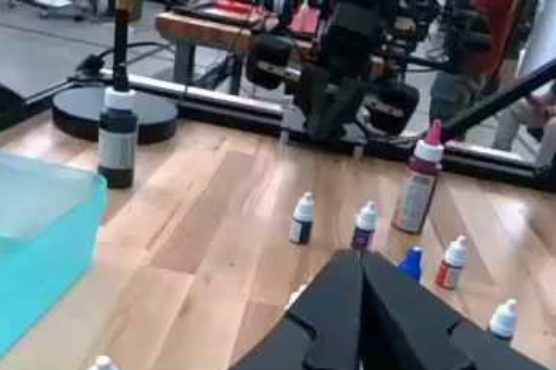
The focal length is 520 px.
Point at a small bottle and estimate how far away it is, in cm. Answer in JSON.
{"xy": [450, 270], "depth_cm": 41.5}
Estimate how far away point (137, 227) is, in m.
0.41
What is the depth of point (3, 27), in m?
3.56
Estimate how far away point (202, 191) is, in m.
0.48
